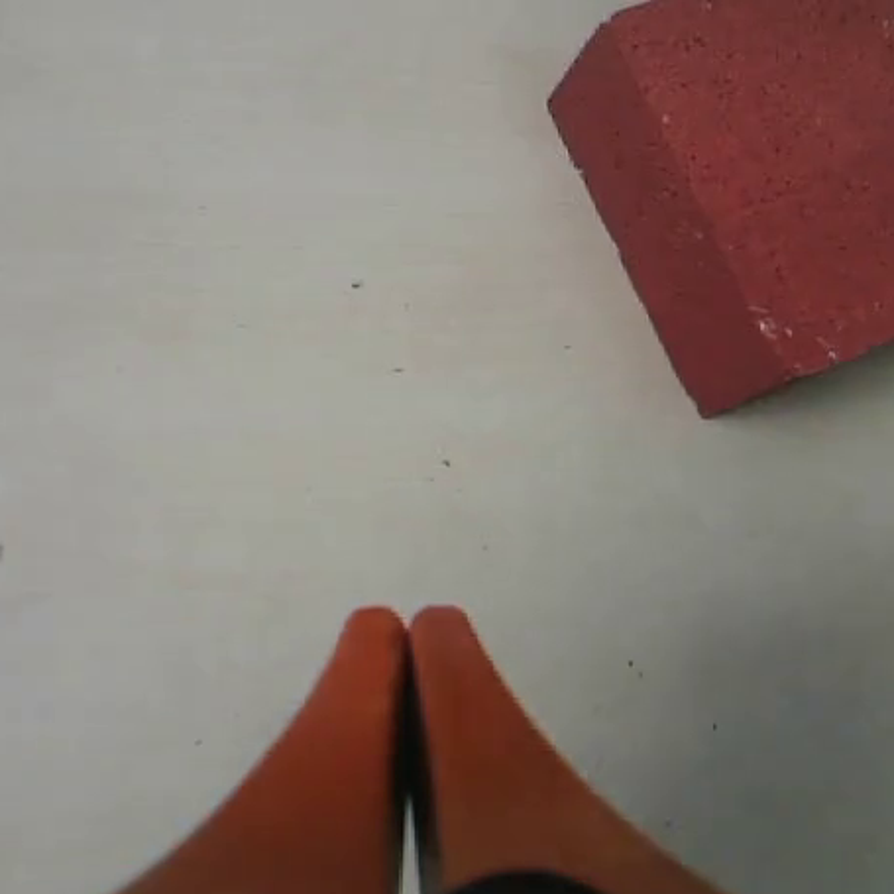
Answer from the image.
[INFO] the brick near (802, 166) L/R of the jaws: right
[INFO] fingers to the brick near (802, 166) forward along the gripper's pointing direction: 19 cm
